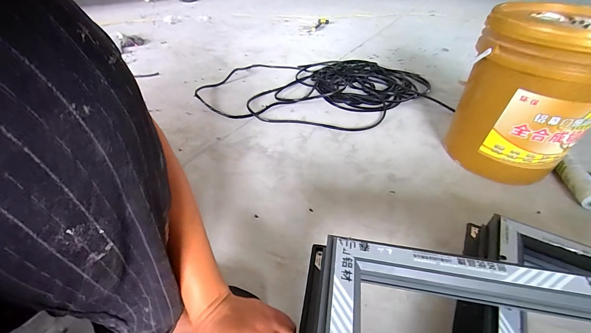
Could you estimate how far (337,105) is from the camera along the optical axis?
1.040 meters

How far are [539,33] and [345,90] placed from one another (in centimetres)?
64.8

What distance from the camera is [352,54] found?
4.774 ft

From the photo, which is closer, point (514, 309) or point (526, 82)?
point (514, 309)

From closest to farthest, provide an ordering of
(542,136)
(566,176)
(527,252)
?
(527,252) → (542,136) → (566,176)

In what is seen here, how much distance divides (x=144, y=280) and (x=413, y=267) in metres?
0.321

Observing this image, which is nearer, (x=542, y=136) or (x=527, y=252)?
(x=527, y=252)

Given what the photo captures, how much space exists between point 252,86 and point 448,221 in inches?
34.67

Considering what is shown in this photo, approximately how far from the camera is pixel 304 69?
51.82 inches

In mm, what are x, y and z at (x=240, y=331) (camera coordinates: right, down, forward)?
(-60, 182, 304)

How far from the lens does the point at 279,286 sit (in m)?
0.516

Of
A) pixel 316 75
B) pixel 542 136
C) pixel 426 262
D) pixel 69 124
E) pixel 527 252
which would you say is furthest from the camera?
pixel 316 75

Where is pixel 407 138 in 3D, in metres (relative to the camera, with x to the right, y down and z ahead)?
(0.361, -0.091, 0.889)

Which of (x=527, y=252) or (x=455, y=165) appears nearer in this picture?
(x=527, y=252)

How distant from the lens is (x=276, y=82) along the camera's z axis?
1.196 metres

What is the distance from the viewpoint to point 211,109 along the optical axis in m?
1.010

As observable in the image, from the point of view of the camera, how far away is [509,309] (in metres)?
0.400

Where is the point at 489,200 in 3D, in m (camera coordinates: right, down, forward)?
(0.460, 0.079, 0.654)

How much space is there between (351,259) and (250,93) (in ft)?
2.920

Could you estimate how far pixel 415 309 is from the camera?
473mm

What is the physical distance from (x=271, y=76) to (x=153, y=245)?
1.125m

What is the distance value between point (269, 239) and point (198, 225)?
247mm

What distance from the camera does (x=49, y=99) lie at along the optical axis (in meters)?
0.115
